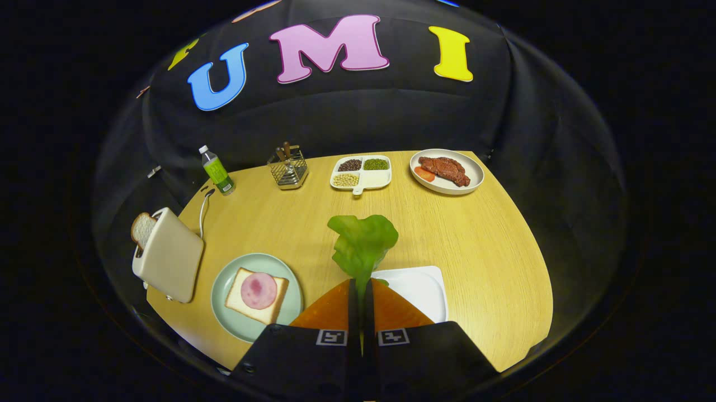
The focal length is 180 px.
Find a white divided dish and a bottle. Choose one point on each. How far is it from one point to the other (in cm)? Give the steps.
White divided dish: pixel (373, 179), depth ≈ 46.6 cm
Bottle: pixel (215, 169), depth ≈ 45.4 cm
Difference in the image plane ≈ 53.0 cm
Depth difference = 46.6 − 45.4 = 1.2 cm
Distance = √(difference in the image plane² + depth difference²) = √(53.0² + 1.2²) = 53.0 cm
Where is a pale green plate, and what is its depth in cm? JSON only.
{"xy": [262, 263], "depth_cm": 30.1}
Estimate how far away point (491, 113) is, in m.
0.505
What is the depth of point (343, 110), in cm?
53.6
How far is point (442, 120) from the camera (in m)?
0.560
